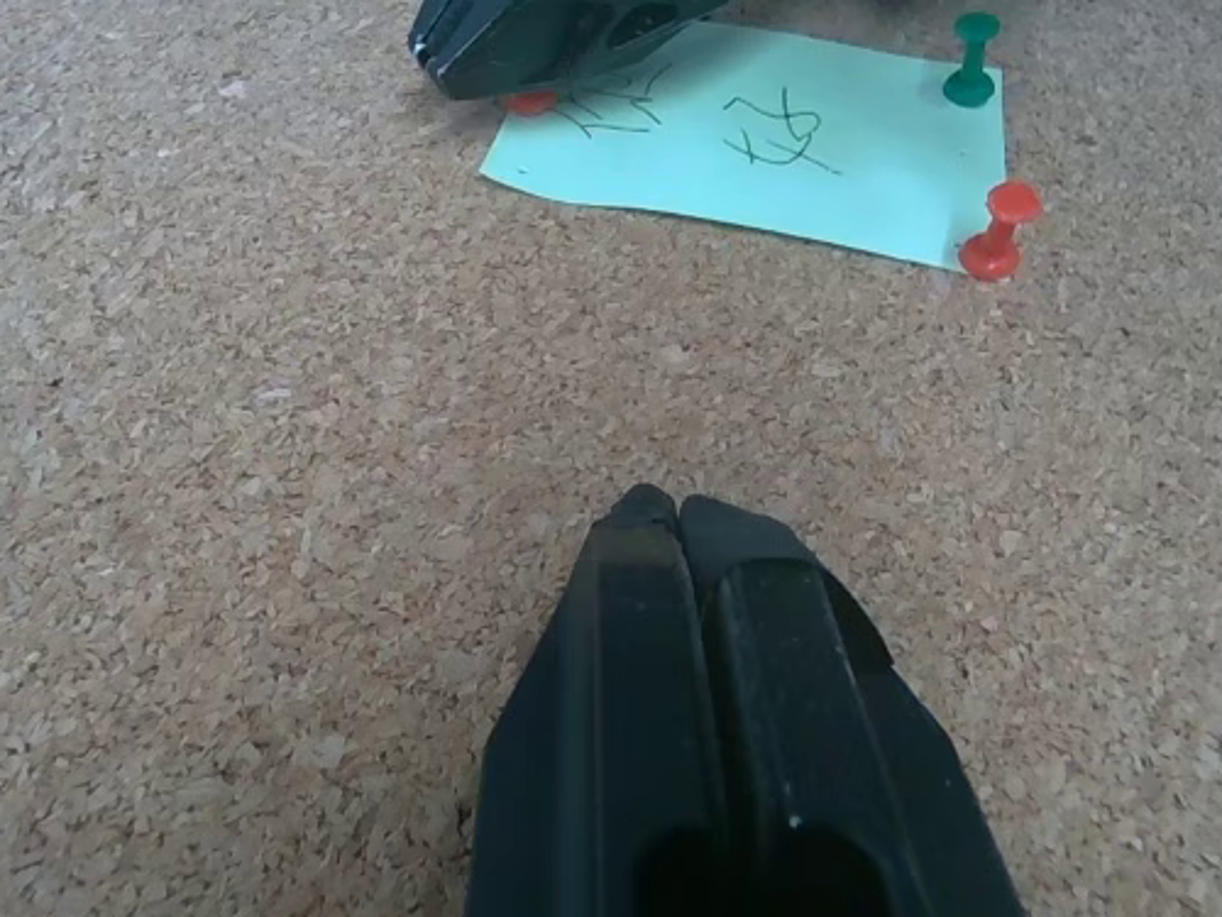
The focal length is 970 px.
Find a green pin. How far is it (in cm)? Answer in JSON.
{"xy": [971, 59], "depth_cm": 15.2}
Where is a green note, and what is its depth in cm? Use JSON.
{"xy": [790, 143], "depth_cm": 14.8}
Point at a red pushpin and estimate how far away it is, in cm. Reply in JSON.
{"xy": [529, 101], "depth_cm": 15.0}
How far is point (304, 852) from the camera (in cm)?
8.8
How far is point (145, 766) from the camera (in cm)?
9.2
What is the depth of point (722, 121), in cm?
15.1
